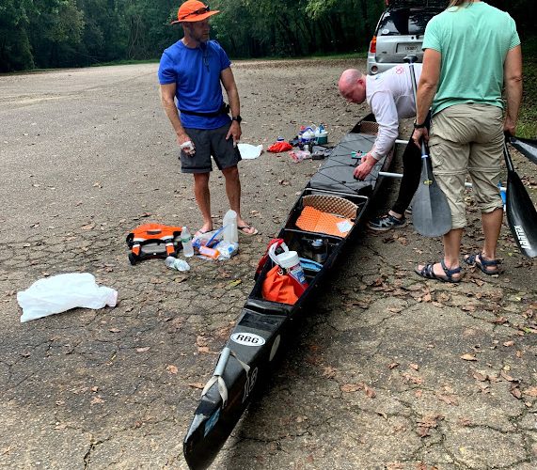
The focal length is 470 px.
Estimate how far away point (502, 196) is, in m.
5.082
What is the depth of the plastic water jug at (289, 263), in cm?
358.8
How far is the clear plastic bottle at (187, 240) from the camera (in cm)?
484.0
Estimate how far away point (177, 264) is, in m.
4.648
